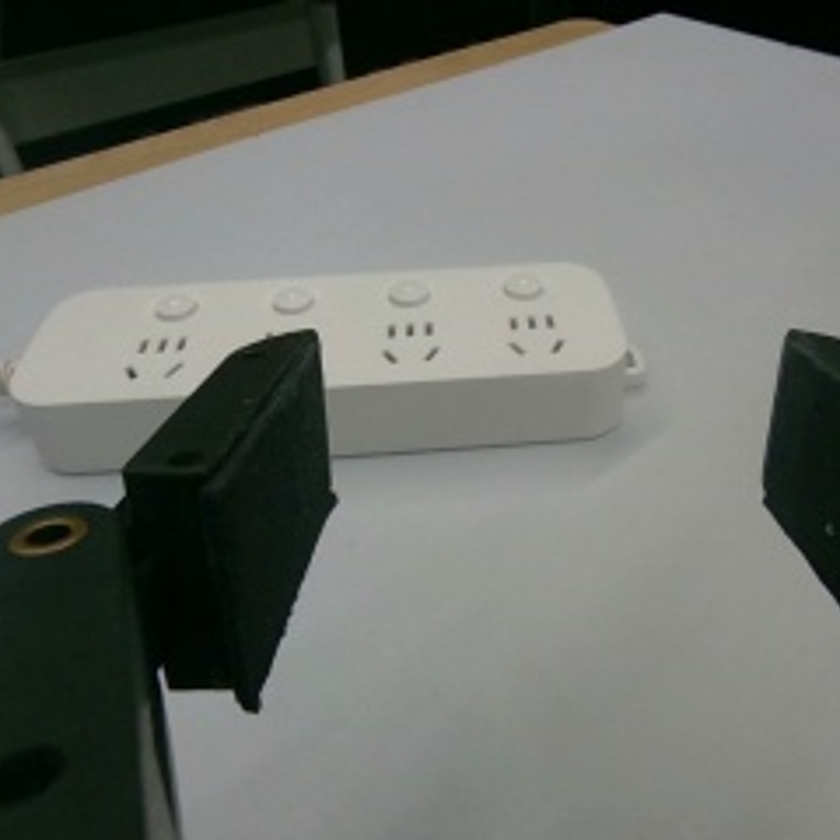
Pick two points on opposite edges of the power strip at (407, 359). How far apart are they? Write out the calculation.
Physical span ≈ 20.3 cm
Endpoints: (11, 386), (626, 345)
Span in the image = √((626 - 11)² + (386 - 345)²) = 616 px
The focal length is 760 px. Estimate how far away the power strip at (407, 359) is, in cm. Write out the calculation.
Distance from the camera = focal length · physical span / span in the image = 760 · 20.3 / 616 = 25.0 cm
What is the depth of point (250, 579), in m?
0.08
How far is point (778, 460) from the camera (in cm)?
11.2
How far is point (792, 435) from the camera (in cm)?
10.7
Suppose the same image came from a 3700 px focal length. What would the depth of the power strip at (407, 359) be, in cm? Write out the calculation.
Distance from the camera = focal length · physical span / span in the image = 3700 · 20.3 / 616 = 121.9 cm
